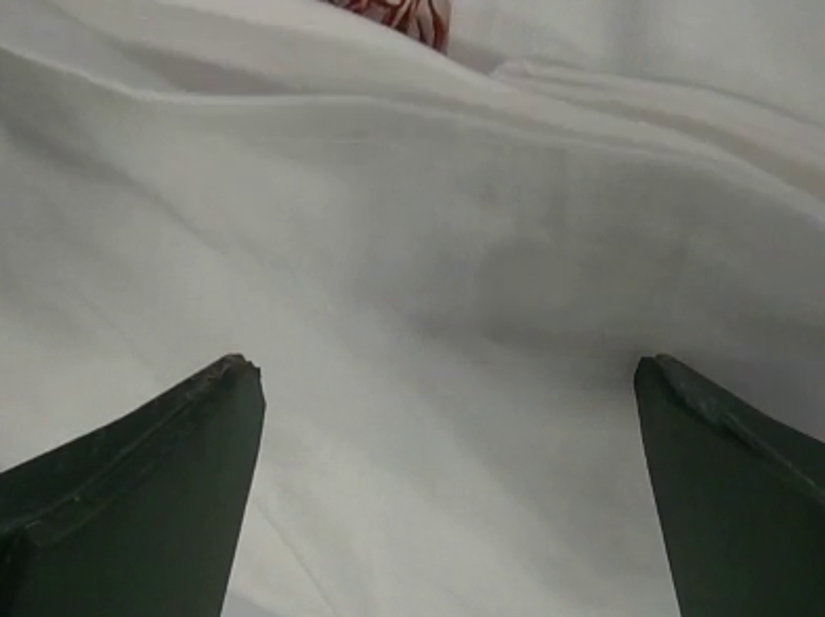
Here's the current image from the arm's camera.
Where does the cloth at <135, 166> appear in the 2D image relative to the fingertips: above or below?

above

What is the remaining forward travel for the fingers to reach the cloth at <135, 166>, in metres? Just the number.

0.068

